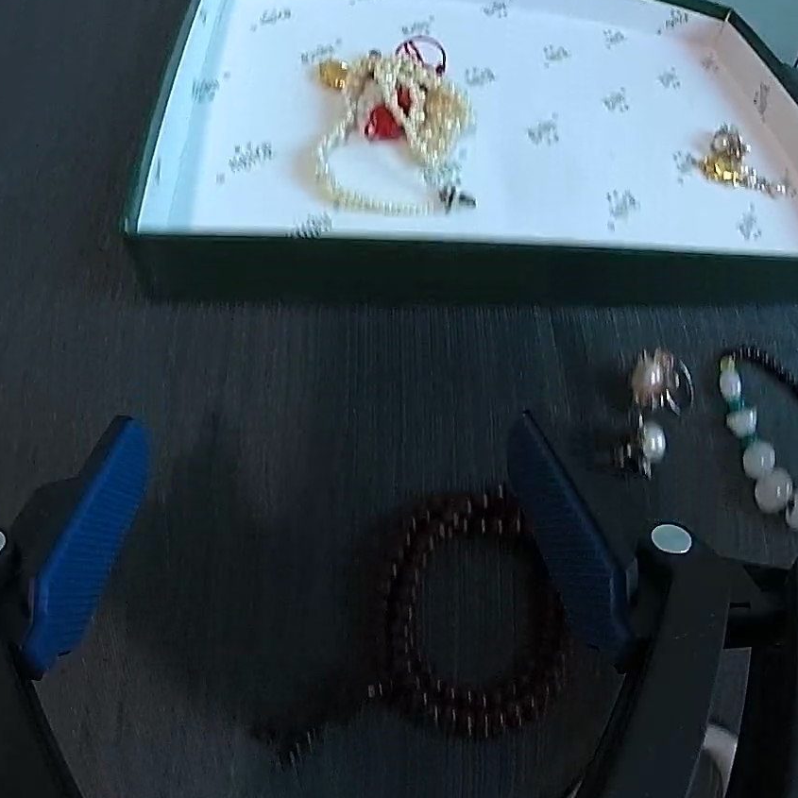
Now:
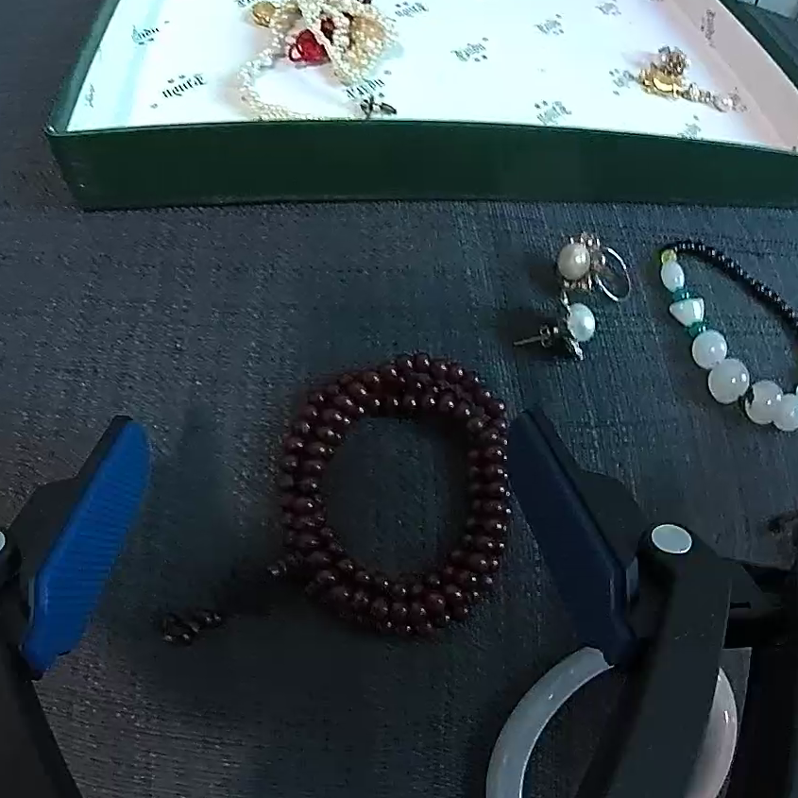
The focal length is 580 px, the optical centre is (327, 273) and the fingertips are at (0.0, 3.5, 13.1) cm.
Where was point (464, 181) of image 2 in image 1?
[540, 288]
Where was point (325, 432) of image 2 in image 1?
[419, 560]
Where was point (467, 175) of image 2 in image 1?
[544, 282]
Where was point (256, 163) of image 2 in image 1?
[338, 270]
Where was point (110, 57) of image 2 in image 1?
[172, 119]
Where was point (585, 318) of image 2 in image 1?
[656, 438]
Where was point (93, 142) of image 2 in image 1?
[171, 242]
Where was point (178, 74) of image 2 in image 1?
[245, 141]
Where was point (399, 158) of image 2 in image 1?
[479, 267]
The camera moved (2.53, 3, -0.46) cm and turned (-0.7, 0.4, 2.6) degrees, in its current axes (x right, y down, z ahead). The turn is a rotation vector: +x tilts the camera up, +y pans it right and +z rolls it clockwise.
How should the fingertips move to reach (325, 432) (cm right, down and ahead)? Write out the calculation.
Same point in image 1: (419, 560)
Lens distortion: too large to triangulate
Depth ≈ 13.8 cm
Right of the camera = (x - centre x) · depth / focal length = (325 - 327) · 13.8 / 580 = 0.0 cm
Down from the camera = (y - centre y) · depth / focal length = (432 - 273) · 13.8 / 580 = 3.8 cm
Offset = (right, down, depth) - fingertips = (0.0, 3.8, 13.8) - (0.0, 3.5, 13.1) = (0.0, 0.3, 0.7) cm
Is that point where the fingertips would close? maybe
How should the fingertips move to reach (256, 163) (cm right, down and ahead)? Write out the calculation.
Same point in image 1: (338, 270)
Lens distortion: small
Corrected for the turn = (338, 270) rotated by (0.7, -0.4, -2.6) degrees = (334, 263)
Shift in y = 263 - 163 = 100 px
Pixels from centre = 263 - 273 = -10 px
Depth = (focal length · move down - pixels from centre · move ahead) / shift = (580 · 3 - (-10) · (-0.46)) / 100 = (1740 - 4.6) / 100 = 1735.4 / 100 = 17.4 cm
Right of the camera = (x - centre x) · depth / focal length = (256 - 327) · 17.4 / 580 = -2.1 cm
Down from the camera = (y - centre y) · depth / focal length = (163 - 273) · 17.4 / 580 = -3.3 cm
Offset = (right, down, depth) - fingertips = (-2.1, -3.3, 17.4) - (0.0, 3.5, 13.1) = (-2.1, -6.8, 4.3) cm
Is that point where the fingertips would close? no
